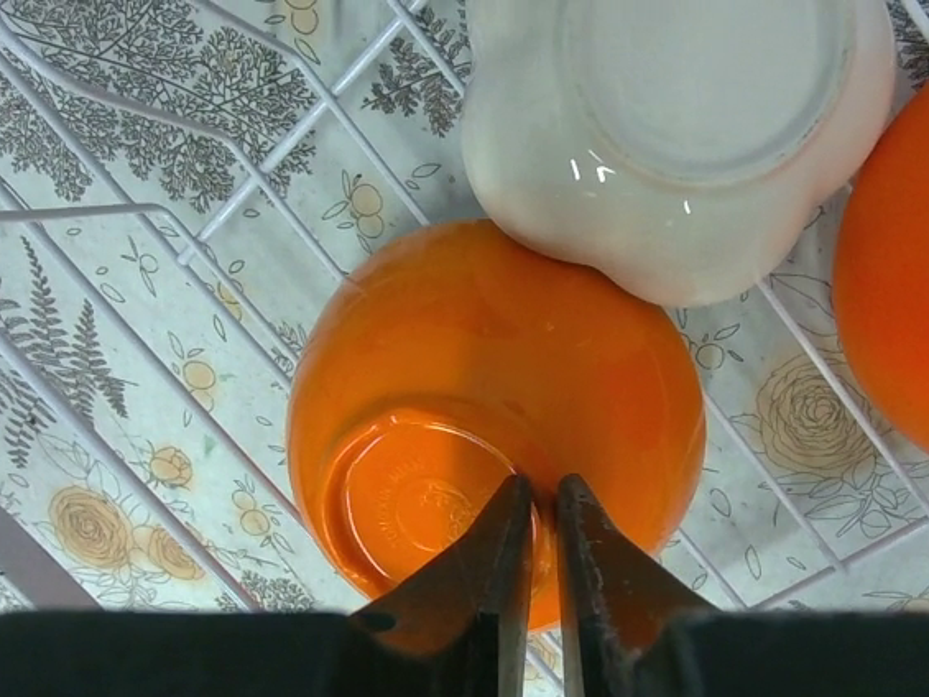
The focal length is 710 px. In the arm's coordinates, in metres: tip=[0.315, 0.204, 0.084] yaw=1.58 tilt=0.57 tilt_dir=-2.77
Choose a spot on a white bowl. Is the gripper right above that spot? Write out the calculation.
White bowl: pixel (673, 119)
Where the gripper would land: (543, 489)
Offset right in the image ≈ 0.023 m
Offset up in the image ≈ 0.073 m
Image right, in the arm's axes = (cos(yaw), sin(yaw)) = (cos(1.58), sin(1.58)) = (-0.009, 1.000)
Image up, in the arm's axes = (-sin(yaw), cos(yaw)) = (-1.000, -0.009)
Move = offset right * image right + offset up * image up = 0.023 * (-0.009, 1.000) + 0.073 * (-1.000, -0.009) = (-0.073, 0.022) m
Goal = tip + move = (0.315, 0.204) + (-0.073, 0.022) = (0.242, 0.226) m
Length of the move = sqrt((-0.073)^2 + 0.022^2) = 0.076 m
Lined up (within 0.02 m)? 0.076 >= 0.02, so no
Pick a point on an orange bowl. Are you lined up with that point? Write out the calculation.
Orange bowl: pixel (490, 369)
Where the gripper would land: (543, 489)
Offset right in the image ≈ -0.012 m
Offset up in the image ≈ 0.024 m
Image right, in the arm's axes = (cos(yaw), sin(yaw)) = (cos(1.58), sin(1.58)) = (-0.009, 1.000)
Image up, in the arm's axes = (-sin(yaw), cos(yaw)) = (-1.000, -0.009)
Move = offset right * image right + offset up * image up = -0.012 * (-0.009, 1.000) + 0.024 * (-1.000, -0.009) = (-0.024, -0.012) m
Goal = tip + move = (0.315, 0.204) + (-0.024, -0.012) = (0.291, 0.192) m
Length of the move = sqrt((-0.024)^2 + (-0.012)^2) = 0.027 m
Lined up (within 0.02 m)? 0.027 >= 0.02, so no
